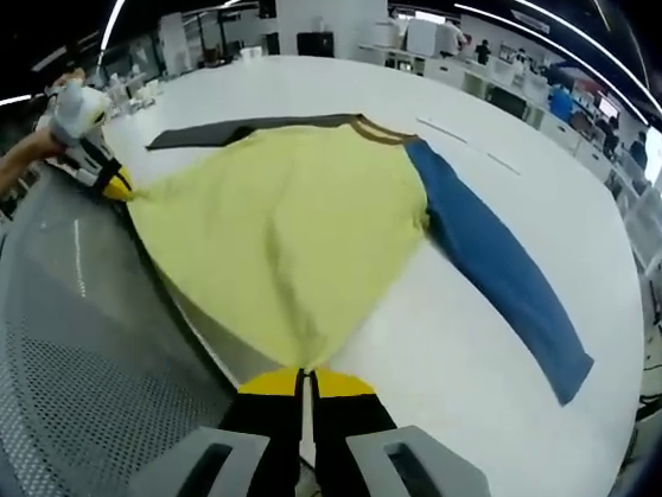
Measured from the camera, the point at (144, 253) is 9.5 in away.
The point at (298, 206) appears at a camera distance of 11.1 in.
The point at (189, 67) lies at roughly 152.5 in from the camera.
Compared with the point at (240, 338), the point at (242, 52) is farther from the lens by 39.4 in.
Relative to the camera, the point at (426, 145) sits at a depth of 15.6 in.
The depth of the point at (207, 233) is 10.0 in.
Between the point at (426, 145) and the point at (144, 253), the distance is 18.2 in.
